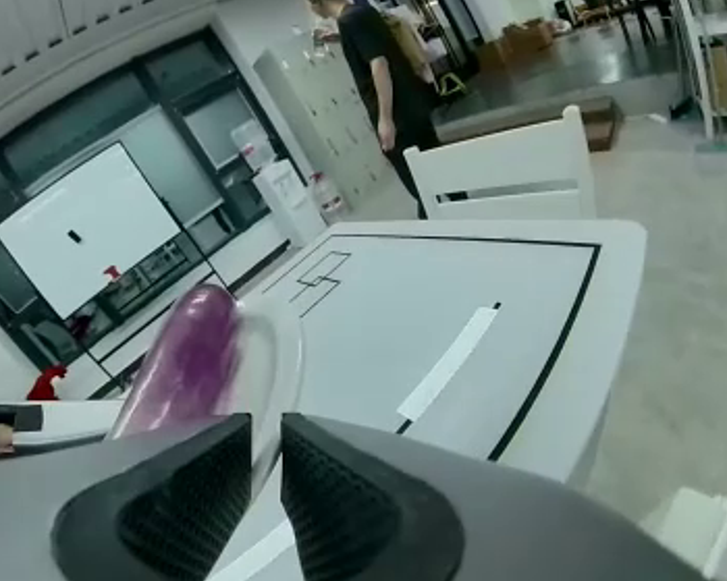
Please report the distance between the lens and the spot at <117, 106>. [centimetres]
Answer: 210.7 centimetres
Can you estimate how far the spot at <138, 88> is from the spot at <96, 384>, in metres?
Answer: 2.861 metres
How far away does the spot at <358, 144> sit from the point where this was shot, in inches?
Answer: 120.6 inches
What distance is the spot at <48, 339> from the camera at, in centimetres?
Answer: 222.6 centimetres
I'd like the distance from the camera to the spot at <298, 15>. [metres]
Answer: 2.824 metres
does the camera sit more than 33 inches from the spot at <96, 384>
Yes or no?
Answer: yes
